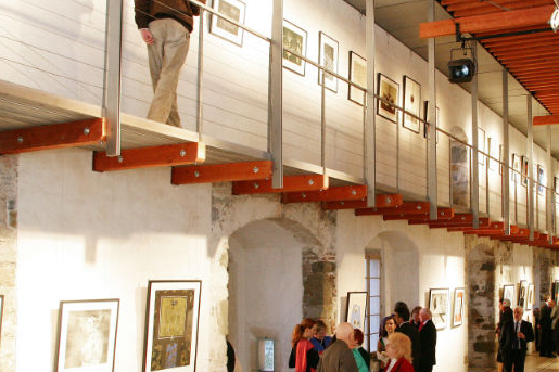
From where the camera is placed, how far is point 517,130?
20.4 meters

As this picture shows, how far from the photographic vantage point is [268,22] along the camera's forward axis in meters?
9.69

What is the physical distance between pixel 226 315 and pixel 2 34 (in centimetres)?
368

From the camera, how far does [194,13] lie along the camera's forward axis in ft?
23.8

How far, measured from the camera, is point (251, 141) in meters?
9.20

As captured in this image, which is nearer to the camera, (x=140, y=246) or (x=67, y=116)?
(x=67, y=116)

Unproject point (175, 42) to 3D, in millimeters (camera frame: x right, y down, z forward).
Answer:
(-881, -1231, 6588)

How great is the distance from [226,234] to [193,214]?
0.57 metres

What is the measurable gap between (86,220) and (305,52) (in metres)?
4.77

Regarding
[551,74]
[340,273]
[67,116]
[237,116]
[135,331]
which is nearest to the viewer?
[67,116]

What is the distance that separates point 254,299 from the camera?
34.9 ft

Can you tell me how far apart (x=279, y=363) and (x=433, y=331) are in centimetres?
260

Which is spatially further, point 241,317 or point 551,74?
point 551,74

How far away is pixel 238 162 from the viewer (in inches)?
292

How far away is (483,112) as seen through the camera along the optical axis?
1740cm

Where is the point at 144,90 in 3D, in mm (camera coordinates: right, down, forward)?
(-1339, -954, 7703)

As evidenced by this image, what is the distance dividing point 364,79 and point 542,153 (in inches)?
535

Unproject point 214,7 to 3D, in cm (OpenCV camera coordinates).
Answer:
(-71, -202, 861)

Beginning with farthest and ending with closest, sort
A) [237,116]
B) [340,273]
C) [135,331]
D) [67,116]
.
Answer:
[340,273] → [237,116] → [135,331] → [67,116]

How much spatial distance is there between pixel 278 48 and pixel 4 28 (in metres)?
2.63

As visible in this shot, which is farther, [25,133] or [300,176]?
[300,176]

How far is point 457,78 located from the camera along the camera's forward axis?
1232cm

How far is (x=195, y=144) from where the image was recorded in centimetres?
625
